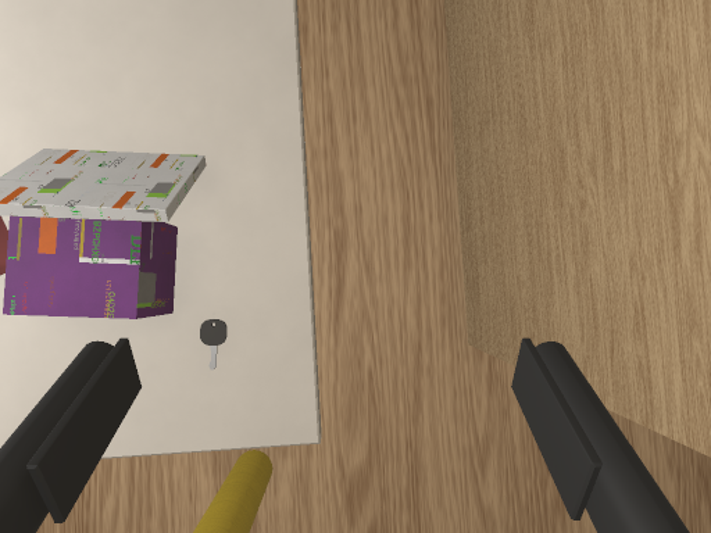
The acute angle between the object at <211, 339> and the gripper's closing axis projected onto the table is 89 degrees.
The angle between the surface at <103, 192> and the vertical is 38 degrees.
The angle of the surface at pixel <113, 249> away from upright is 90 degrees.
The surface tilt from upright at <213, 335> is 90 degrees.
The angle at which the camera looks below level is 87 degrees.
